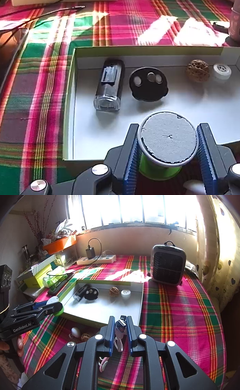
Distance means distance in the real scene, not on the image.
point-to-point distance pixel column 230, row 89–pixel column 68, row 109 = 8.1 in.
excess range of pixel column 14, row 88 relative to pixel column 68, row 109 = 2.1 in.
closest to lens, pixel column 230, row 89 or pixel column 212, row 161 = Pixel column 212, row 161.
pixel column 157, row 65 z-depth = 10.8 in.
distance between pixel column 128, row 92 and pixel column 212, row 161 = 6.8 in.
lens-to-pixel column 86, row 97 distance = 9.5 in.
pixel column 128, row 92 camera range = 9.7 in.
